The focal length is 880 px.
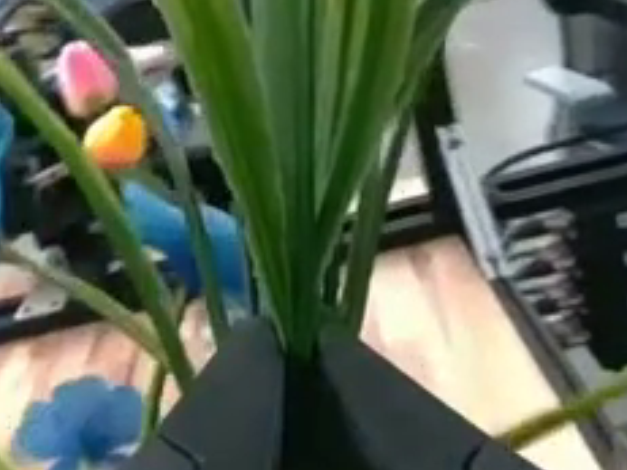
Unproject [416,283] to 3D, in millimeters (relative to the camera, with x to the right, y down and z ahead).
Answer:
(96, 46, 862)

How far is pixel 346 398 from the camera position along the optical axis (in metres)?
0.085

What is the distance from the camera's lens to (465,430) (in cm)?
7.8

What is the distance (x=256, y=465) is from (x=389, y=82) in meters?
0.055

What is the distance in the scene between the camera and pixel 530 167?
3.366 feet

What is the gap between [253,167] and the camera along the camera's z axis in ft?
0.347

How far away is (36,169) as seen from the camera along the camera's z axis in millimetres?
676

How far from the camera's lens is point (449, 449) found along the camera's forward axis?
0.242ft

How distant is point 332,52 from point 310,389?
4.0 centimetres

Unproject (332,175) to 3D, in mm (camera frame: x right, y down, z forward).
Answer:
(2, -7, 108)

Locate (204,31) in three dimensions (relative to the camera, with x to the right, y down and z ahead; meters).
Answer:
(-0.013, -0.024, 0.101)

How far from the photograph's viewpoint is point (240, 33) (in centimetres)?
10.2

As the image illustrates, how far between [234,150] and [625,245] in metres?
0.924

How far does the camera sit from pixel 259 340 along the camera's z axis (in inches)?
3.91

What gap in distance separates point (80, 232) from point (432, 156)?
355 millimetres

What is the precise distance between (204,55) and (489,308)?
2.365 feet

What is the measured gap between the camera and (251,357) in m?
0.094
